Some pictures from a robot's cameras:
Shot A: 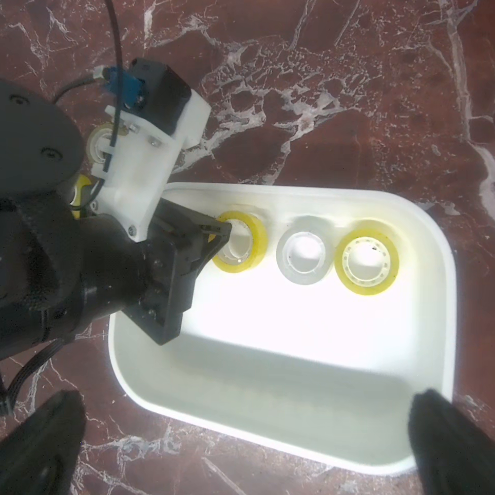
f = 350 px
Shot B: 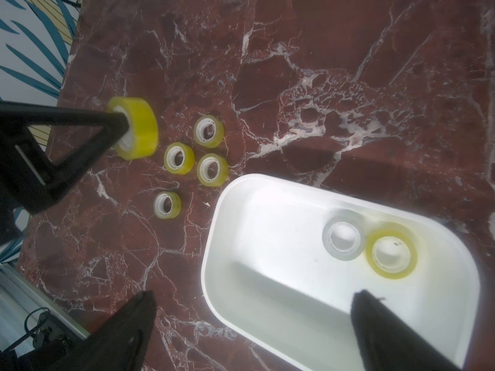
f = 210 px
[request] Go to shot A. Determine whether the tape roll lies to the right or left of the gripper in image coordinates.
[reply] Right.
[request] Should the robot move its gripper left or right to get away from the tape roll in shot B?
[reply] Right.
